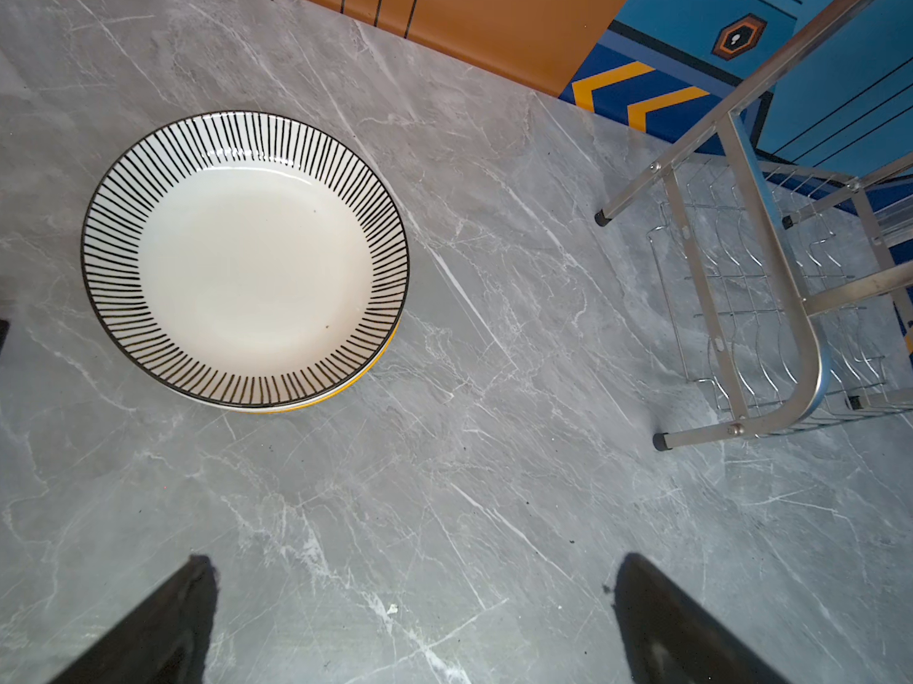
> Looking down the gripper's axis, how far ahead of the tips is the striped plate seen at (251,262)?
Around 25.1 cm.
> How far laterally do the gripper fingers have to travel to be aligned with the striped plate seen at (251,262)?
13.1 cm left.
